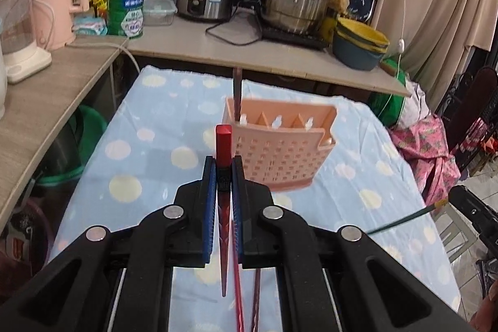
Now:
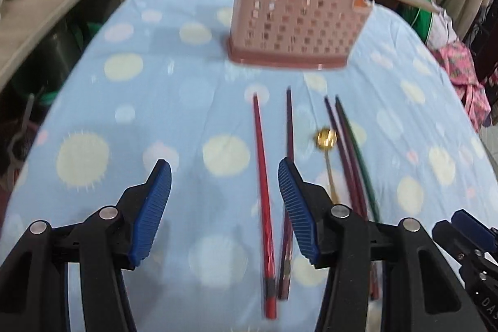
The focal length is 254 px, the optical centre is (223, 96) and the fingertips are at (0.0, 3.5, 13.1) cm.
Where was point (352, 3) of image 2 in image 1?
[318, 145]
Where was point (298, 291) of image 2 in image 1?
out of view
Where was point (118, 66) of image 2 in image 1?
[121, 188]
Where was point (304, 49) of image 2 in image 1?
[275, 178]
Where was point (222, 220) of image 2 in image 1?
[208, 313]
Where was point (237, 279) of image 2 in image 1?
out of view
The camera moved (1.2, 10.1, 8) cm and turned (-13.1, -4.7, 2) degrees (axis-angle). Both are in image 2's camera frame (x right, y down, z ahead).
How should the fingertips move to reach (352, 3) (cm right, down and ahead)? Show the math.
Match in image 1: (318, 145)
Lens distortion: too large to triangulate
Estimated depth ≈ 26.8 cm
Right of the camera ≈ 16.0 cm
Down from the camera ≈ -11.5 cm
From the fingertips = (right, down, depth) - fingertips = (16.0, -11.5, 26.8) - (0.0, 3.5, 13.1) = (16.0, -15.0, 13.7) cm
Between the fingers? no
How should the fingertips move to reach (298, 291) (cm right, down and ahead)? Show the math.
Match in image 1: out of view, so can't triangulate
Estimated depth ≈ 15.7 cm
Right of the camera ≈ 6.2 cm
Down from the camera ≈ 16.1 cm
From the fingertips = (right, down, depth) - fingertips = (6.2, 16.1, 15.7) - (0.0, 3.5, 13.1) = (6.2, 12.6, 2.6) cm
Between the fingers? no
